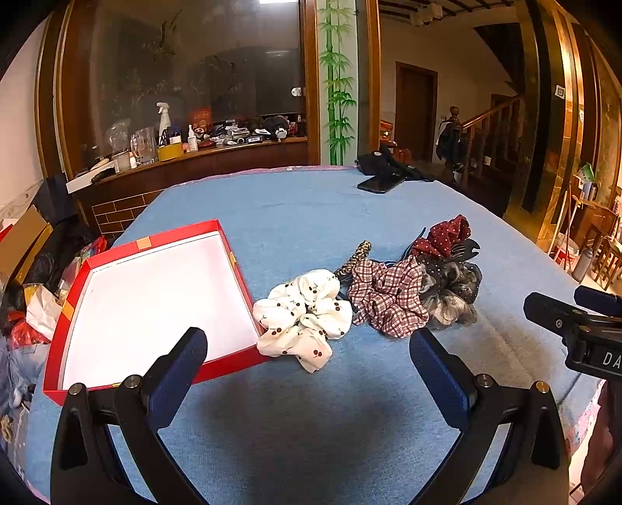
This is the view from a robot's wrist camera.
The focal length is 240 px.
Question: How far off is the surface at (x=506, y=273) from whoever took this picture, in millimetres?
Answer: 274 millimetres

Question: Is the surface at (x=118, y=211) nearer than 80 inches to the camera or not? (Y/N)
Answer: Y

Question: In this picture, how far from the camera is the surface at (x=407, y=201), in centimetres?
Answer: 49.0 centimetres

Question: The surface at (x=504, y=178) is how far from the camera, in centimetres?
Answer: 186.4 centimetres

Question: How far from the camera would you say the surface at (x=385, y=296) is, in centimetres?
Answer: 22.3 centimetres

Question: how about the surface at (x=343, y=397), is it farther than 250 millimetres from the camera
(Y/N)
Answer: N

